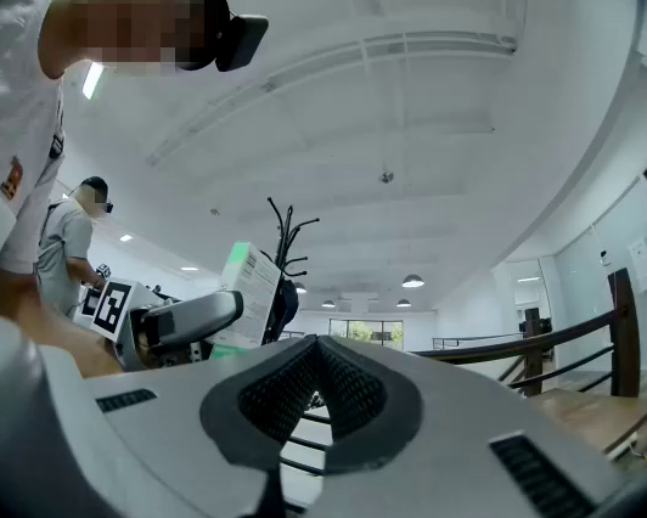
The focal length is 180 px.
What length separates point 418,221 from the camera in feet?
14.50

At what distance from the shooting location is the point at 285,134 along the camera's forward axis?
102.79 inches

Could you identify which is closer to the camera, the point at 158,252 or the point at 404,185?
the point at 404,185

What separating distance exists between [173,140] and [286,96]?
7.267 ft

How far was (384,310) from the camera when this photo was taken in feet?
26.19

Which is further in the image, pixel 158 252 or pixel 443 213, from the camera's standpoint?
pixel 158 252

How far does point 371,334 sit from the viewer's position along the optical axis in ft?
25.60

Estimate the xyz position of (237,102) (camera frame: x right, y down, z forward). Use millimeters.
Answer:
(-1196, -2187, 1909)

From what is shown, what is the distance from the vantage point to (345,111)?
2216 mm

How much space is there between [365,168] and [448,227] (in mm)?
3027

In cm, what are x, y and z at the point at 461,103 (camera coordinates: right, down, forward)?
(207.5, -221.1, 180.3)

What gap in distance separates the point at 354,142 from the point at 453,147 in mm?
1764

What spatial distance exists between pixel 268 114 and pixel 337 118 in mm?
1077

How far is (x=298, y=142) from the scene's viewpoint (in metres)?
2.76

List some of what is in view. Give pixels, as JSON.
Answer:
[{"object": "box", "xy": [249, 287]}]

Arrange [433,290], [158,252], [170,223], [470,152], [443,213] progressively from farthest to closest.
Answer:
[433,290], [158,252], [170,223], [443,213], [470,152]

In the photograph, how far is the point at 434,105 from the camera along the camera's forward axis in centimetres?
193.3

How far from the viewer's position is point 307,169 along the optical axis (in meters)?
3.32
